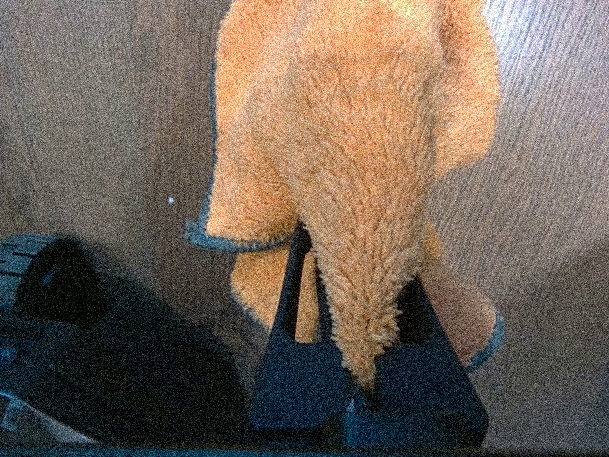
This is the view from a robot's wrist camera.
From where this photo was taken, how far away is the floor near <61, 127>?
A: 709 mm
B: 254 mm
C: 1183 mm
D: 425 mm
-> D: 425 mm
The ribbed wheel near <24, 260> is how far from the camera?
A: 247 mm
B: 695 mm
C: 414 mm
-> C: 414 mm
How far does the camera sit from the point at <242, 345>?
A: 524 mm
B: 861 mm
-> A: 524 mm
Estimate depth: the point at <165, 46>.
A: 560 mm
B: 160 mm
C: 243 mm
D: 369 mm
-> D: 369 mm
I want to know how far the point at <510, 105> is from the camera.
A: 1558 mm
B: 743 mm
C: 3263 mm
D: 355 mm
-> D: 355 mm
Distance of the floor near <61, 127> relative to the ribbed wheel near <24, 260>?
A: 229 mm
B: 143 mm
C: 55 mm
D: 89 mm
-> B: 143 mm
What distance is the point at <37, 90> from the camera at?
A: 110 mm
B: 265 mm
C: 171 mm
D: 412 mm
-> D: 412 mm
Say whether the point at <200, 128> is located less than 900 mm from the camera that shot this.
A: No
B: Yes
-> B: Yes
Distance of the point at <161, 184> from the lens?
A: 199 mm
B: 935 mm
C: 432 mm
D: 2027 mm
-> C: 432 mm
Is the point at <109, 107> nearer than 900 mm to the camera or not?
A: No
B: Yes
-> B: Yes
